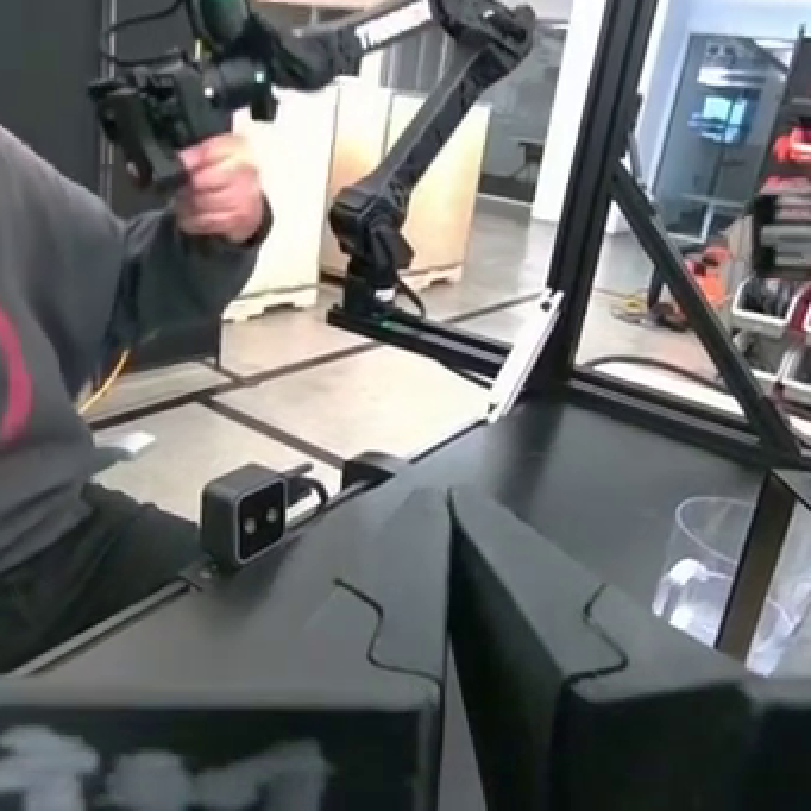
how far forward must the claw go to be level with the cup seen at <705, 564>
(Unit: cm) about 21.1cm
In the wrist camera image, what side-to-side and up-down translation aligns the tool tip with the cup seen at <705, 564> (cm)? 14.8cm to the right / 14.8cm down
